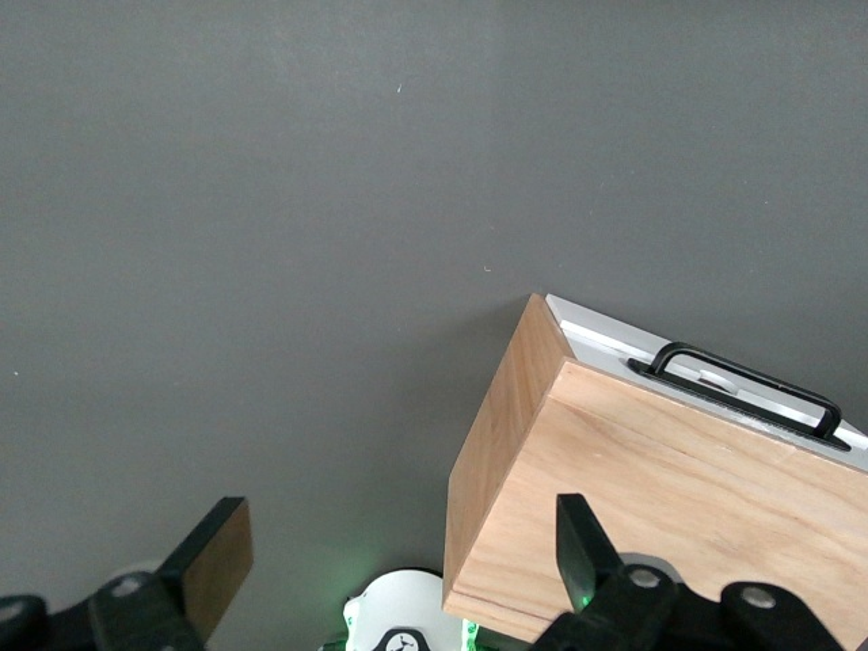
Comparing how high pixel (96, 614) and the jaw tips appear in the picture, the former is lower.
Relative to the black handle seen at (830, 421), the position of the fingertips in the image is lower.
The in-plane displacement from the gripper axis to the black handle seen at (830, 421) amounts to 33.8 centimeters right and 3.7 centimeters down.
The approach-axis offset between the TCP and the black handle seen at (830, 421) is 26.9 centimeters.
